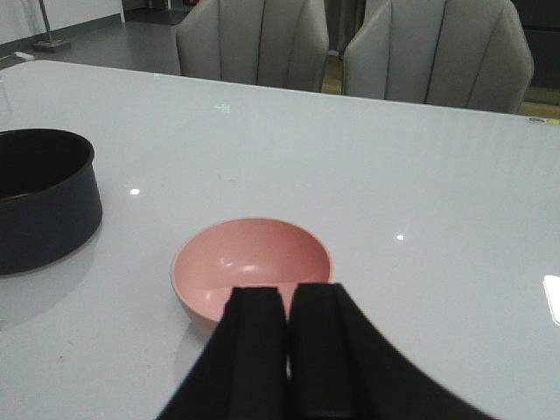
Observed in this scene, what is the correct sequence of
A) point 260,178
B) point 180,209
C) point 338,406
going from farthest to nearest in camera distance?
point 260,178 > point 180,209 > point 338,406

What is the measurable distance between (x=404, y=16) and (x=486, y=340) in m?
1.024

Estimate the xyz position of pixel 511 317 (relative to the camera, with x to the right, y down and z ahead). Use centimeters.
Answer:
(21.0, 10.6, 39.0)

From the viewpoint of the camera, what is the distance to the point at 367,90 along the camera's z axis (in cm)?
120.3

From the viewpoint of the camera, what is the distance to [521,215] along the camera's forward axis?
52.6 cm

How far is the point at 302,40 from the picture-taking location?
125.0cm

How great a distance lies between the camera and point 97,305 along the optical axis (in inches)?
15.45

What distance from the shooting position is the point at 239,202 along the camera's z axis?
1.773ft

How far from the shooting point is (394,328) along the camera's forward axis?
376mm

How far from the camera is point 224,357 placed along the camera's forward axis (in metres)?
0.085

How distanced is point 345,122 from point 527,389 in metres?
0.519

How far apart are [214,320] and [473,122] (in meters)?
0.638

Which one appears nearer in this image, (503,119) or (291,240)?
(291,240)

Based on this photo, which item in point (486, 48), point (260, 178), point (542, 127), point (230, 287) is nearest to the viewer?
point (230, 287)

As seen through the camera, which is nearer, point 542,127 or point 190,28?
point 542,127

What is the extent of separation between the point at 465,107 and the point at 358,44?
337 millimetres

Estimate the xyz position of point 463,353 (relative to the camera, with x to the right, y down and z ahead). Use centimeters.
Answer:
(15.2, 12.6, 35.6)

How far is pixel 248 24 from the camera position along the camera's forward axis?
1.340 m

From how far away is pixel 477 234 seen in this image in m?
0.492

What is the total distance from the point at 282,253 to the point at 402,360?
330mm

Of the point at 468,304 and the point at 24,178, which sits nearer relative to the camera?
the point at 468,304

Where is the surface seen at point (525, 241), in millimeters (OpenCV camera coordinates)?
(275, 46, 483)

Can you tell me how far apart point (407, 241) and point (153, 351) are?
285 mm
